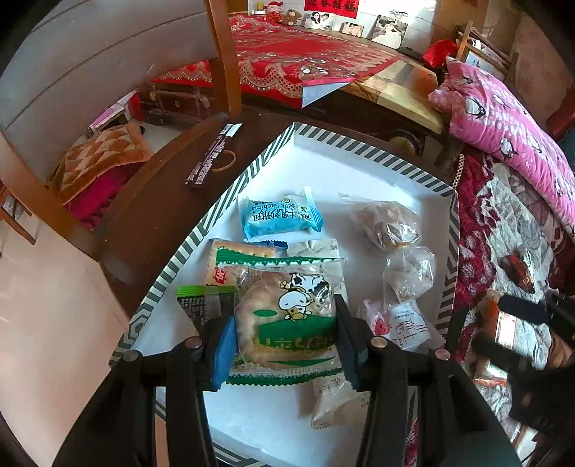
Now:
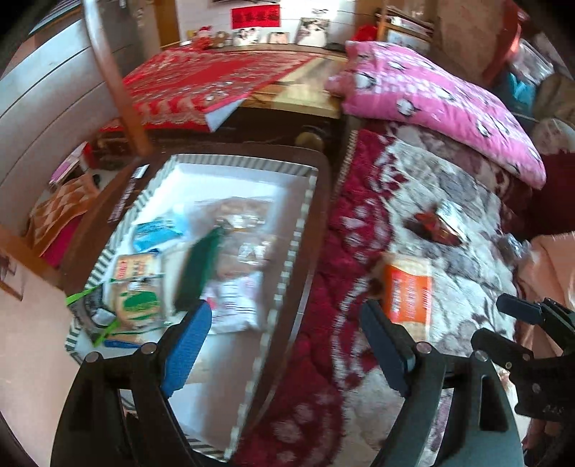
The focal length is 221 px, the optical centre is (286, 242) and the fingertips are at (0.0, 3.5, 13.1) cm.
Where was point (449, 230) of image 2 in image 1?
[530, 278]
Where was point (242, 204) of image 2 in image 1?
[398, 211]
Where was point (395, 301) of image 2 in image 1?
[496, 337]
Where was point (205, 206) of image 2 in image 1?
[354, 203]
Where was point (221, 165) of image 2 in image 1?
[356, 153]
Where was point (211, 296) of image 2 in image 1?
[380, 317]
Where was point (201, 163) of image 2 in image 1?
[328, 142]
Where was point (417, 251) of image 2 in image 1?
[509, 292]
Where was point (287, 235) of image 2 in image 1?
[441, 258]
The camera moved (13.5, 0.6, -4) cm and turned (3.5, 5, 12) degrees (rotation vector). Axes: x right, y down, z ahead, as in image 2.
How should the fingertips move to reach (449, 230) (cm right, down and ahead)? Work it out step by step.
Same point in image 1: (530, 278)
Lens distortion: too large to triangulate
Depth by eye ≈ 23.9 cm
Right of the camera ≈ 22.0 cm
Down from the camera ≈ -1.6 cm
Offset = (right, down, depth) − fingertips = (22.0, -1.6, 23.9) − (0.0, 3.5, 13.1) = (22.0, -5.1, 10.8) cm
Between the fingers? no
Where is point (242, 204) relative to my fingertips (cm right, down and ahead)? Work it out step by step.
Same point in image 1: (398, 211)
Lens distortion: too large to triangulate
Depth by eye ≈ 23.3 cm
Right of the camera ≈ -4.8 cm
Down from the camera ≈ -4.0 cm
Offset = (right, down, depth) − fingertips = (-4.8, -4.0, 23.3) − (0.0, 3.5, 13.1) = (-4.8, -7.5, 10.2) cm
Between the fingers? no
